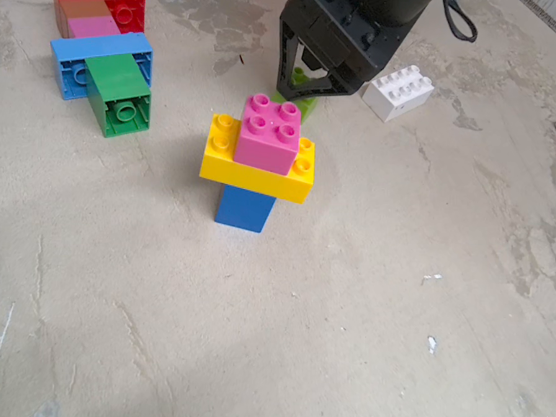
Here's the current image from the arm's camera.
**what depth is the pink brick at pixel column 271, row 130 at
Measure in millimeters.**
216

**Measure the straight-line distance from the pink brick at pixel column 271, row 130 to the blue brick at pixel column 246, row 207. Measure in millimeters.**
54

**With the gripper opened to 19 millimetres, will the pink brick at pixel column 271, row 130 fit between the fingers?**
nope

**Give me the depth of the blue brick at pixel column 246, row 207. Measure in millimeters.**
254

